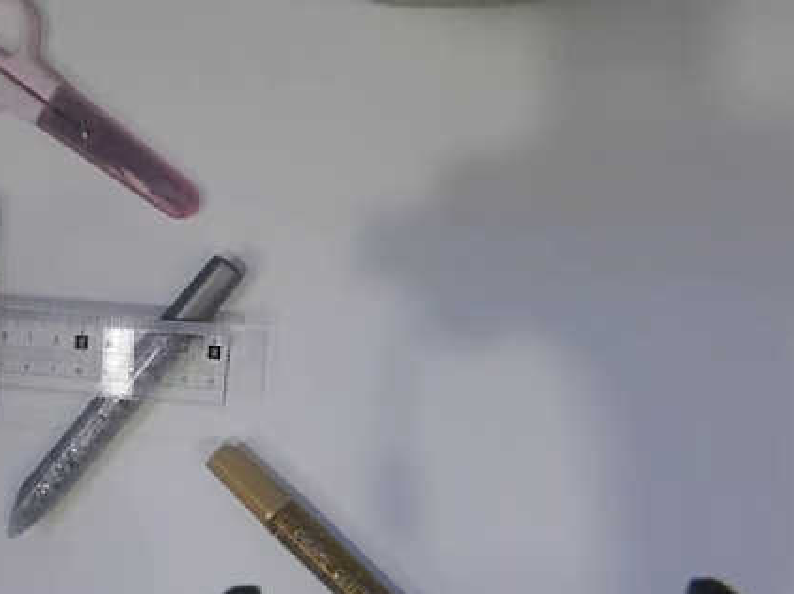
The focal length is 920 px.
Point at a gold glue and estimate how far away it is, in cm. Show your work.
Location: (347, 578)
Opposite edges: (331, 593), (366, 556)
Size in pixels = √((366 - 331)² + (593 - 556)²) = 51 px
Actual size ≈ 1.9 cm
Depth = focal length × actual size / size in pixels = 920 × 1.9 / 51 = 34.3 cm
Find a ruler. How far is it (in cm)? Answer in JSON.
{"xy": [49, 341], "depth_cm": 34.1}
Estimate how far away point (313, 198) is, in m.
0.34
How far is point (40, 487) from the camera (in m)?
0.34
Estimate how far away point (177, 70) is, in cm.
35.2
